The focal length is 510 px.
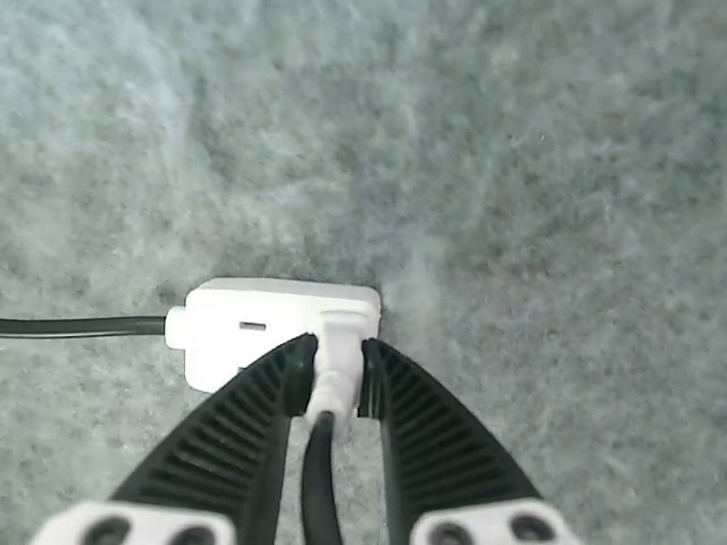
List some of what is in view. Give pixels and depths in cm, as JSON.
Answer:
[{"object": "white plug", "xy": [339, 358], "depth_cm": 12.0}]

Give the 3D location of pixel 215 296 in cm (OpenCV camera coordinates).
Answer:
(-4.2, 0.6, 13.4)

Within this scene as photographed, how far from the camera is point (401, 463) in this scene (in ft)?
0.295

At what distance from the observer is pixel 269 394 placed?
0.346 feet

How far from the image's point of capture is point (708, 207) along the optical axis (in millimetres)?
129

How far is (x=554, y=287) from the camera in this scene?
0.456ft

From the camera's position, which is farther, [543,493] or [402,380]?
[543,493]

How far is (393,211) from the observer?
138 mm

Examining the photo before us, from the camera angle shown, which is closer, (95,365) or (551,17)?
(551,17)

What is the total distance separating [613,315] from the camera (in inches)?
5.48

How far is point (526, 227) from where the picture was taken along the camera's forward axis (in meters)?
0.136

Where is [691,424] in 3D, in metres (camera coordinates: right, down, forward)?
(0.089, 0.043, 0.145)

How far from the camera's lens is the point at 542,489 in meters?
0.156

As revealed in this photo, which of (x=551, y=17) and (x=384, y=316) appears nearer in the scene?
(x=551, y=17)

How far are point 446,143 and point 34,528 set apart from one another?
0.632 ft

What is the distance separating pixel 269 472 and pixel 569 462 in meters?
0.101

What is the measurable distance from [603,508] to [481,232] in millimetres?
93

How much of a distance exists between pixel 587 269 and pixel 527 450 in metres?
0.057
